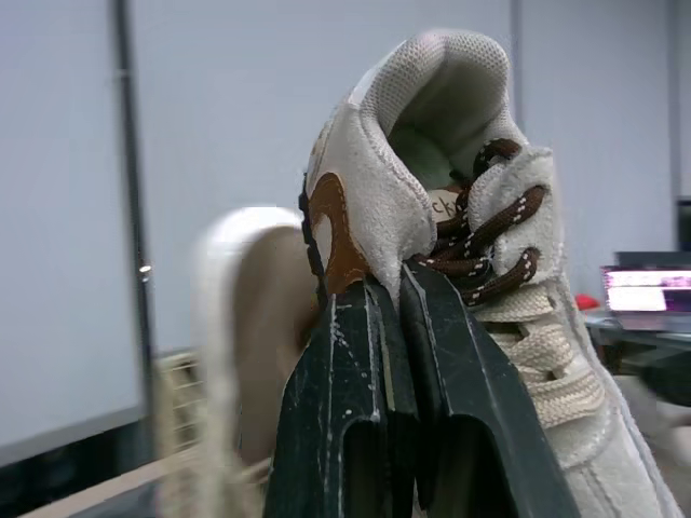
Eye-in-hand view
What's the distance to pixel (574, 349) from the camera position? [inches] 4in.
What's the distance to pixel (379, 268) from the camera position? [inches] 4in.
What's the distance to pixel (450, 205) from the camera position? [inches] 4in.
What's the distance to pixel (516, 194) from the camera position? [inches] 4in.
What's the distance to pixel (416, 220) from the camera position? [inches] 4in.
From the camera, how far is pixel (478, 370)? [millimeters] 63mm.
